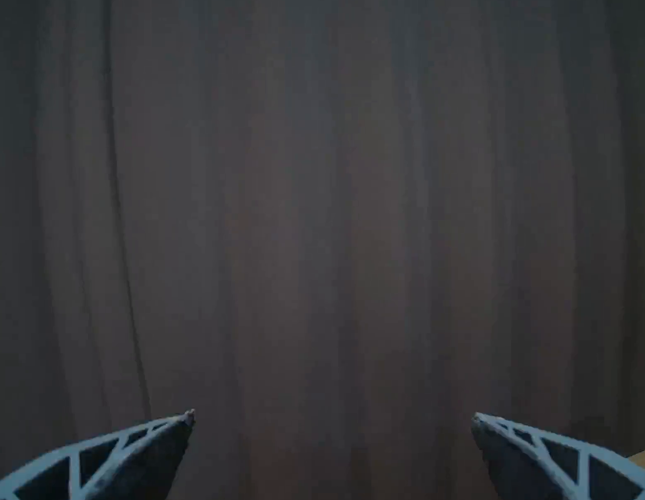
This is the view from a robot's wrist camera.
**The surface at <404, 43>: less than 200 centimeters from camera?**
yep

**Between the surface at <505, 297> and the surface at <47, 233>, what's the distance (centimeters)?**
Roughly 99.3 centimeters in a straight line.

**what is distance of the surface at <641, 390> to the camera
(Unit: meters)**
Maybe 1.034 meters.

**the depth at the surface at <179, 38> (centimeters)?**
That's 79.7 centimeters.

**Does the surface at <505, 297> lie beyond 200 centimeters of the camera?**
nope

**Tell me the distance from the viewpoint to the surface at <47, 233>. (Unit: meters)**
Around 0.752 meters.

